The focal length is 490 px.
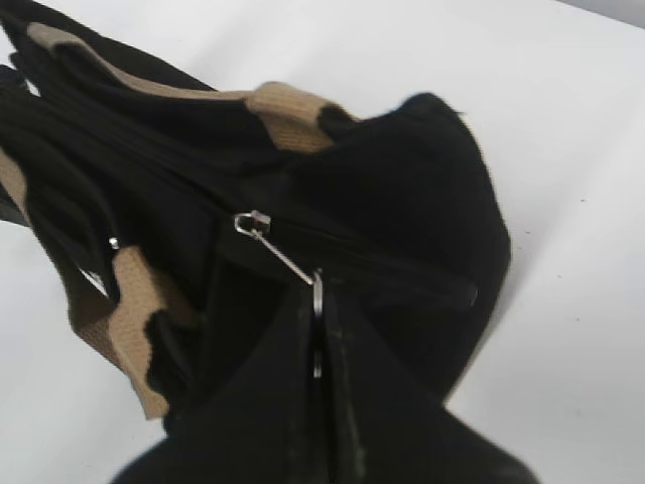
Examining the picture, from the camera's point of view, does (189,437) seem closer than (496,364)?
Yes

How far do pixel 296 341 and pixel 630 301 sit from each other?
231mm

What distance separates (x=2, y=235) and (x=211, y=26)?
0.267 meters

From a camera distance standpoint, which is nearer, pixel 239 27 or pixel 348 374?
pixel 348 374

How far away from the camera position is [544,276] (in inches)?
10.80

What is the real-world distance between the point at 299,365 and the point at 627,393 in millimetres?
225

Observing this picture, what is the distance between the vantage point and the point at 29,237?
43.4cm

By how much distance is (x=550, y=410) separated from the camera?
0.819 ft

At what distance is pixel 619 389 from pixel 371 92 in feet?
0.799

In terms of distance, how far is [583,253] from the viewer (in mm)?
272

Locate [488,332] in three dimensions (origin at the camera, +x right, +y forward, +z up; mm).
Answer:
(90, 274, -60)

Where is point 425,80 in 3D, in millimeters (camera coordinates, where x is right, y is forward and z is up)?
(72, 353, 102)

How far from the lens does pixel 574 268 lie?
27.0 cm

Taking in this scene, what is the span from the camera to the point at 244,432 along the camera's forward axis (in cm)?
6.5

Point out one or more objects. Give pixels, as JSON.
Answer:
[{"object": "black bag", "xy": [423, 182]}, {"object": "silver zipper", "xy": [277, 253]}]

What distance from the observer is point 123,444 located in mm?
326

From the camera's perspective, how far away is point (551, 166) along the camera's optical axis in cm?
29.7
